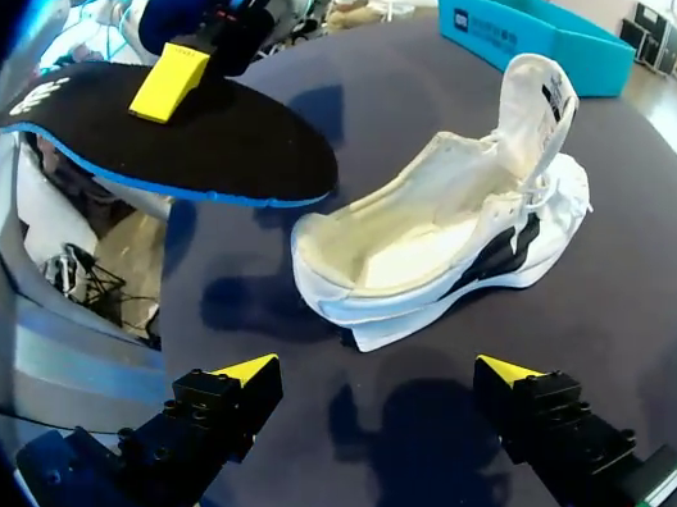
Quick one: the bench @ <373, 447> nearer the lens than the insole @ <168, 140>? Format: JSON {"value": false}
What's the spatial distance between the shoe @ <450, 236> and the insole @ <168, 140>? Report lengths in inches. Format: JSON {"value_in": 8.1}
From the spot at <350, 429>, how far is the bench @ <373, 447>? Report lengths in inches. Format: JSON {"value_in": 1.0}
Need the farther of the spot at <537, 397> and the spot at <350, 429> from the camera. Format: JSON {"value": "spot at <350, 429>"}
